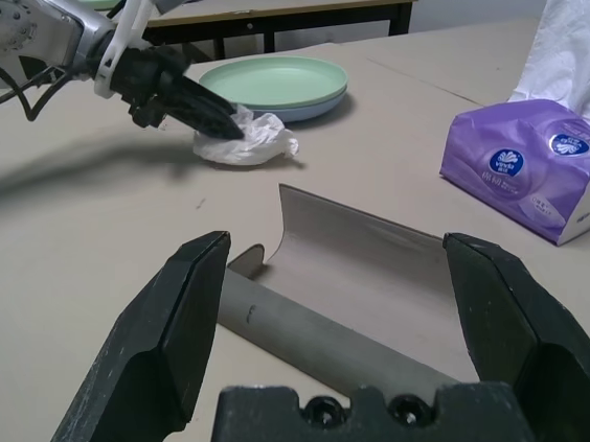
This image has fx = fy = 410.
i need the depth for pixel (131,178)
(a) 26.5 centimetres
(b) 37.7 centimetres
b

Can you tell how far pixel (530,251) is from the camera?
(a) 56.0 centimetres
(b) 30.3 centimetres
b

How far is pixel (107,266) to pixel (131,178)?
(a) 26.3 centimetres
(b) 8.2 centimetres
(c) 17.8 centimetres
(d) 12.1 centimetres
d

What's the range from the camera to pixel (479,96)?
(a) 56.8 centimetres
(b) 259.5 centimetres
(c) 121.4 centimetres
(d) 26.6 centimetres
a

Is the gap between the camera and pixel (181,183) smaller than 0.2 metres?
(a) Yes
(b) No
b

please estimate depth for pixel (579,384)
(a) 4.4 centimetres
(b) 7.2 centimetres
b

